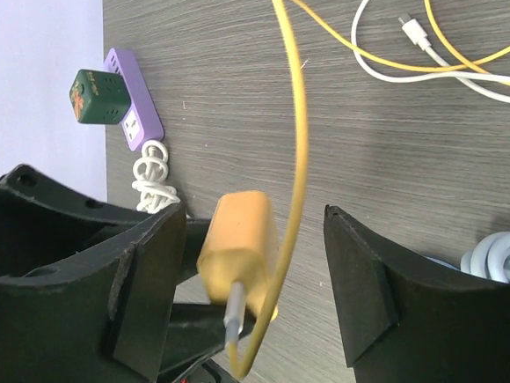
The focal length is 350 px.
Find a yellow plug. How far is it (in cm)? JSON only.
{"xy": [238, 251], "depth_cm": 13.2}
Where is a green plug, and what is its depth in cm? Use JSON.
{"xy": [100, 97], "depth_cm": 44.3}
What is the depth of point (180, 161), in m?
0.462
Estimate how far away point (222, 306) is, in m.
0.140
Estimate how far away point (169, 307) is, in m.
0.127
